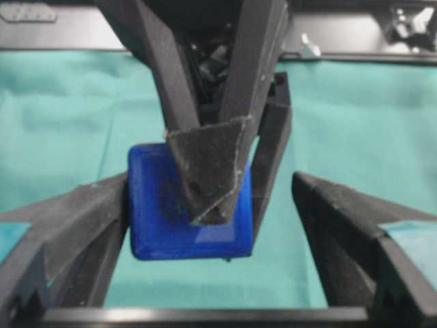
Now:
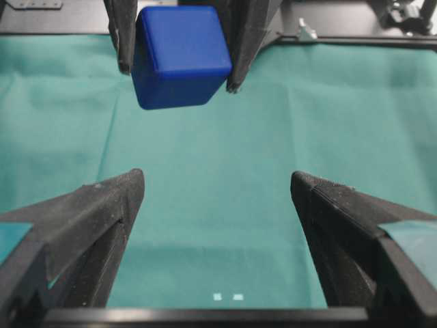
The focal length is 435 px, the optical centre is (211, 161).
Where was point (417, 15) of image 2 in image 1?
[424, 30]
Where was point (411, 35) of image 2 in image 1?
[418, 51]
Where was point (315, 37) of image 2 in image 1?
[318, 54]
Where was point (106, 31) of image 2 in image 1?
[102, 47]
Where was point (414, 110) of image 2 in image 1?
[422, 132]
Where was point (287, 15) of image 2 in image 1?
[289, 30]
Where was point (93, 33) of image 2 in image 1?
[87, 49]
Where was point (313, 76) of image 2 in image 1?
[316, 95]
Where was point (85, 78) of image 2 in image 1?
[79, 97]
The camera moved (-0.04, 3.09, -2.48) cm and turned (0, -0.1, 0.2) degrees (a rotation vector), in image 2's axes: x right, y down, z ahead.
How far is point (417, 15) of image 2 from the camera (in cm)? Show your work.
Match in image 1: (424, 30)
Lens distortion: small
Without the rotation = (424, 30) rotated by (0, 0.1, -0.2) degrees = (424, 29)
Shift in y = 29 - 15 = 14 px
Pixels from centre = 29 - 161 = -132 px
Depth = (focal length * move down - pixels from centre * move ahead) / shift = (435 * 3.09 - (-132) * (-2.48)) / 14 = (1344.15 - 327.36) / 14 = 1016.79 / 14 = 72.6 cm
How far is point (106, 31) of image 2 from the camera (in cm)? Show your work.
Match in image 1: (102, 47)
Lens distortion: small
Without the rotation = (102, 47) rotated by (0, 0.1, -0.2) degrees = (102, 47)
Shift in y = 47 - 31 = 16 px
Pixels from centre = 47 - 161 = -114 px
Depth = (focal length * move down - pixels from centre * move ahead) / shift = (435 * 3.09 - (-114) * (-2.48)) / 16 = (1344.15 - 282.72) / 16 = 1061.43 / 16 = 66.3 cm
